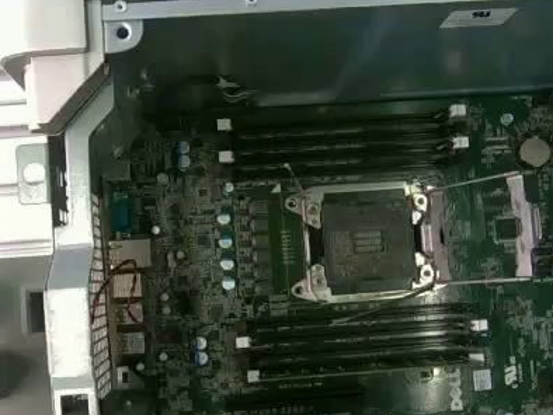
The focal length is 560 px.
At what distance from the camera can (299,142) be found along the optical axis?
370mm

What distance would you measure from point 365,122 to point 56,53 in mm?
219

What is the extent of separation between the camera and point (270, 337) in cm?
35.1

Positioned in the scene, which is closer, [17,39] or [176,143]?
[17,39]

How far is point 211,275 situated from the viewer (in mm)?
353

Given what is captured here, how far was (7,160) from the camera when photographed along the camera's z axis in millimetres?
364

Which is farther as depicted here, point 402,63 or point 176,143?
point 176,143

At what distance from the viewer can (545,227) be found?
15.11 inches

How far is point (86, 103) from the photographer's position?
0.221m

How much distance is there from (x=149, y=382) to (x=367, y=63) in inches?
9.07

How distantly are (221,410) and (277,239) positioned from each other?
11.6cm

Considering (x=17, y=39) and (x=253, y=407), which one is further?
(x=253, y=407)

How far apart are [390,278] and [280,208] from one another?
0.085m

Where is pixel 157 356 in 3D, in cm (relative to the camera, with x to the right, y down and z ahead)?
(-7.5, 9.5, 34.1)

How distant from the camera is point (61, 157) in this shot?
0.218 meters

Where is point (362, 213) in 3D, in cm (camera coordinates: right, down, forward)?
(5.5, 0.5, 36.7)

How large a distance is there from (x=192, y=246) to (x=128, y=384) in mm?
96

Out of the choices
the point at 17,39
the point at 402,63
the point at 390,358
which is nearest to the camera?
the point at 17,39

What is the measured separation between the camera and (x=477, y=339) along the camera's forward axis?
35.8 cm

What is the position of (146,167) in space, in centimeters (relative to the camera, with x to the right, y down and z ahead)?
(-8.4, -2.6, 35.8)

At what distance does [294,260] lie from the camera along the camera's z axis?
0.360 meters

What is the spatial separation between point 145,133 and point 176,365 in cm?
15.1

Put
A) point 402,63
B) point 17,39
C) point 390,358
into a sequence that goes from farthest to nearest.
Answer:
point 390,358 → point 402,63 → point 17,39
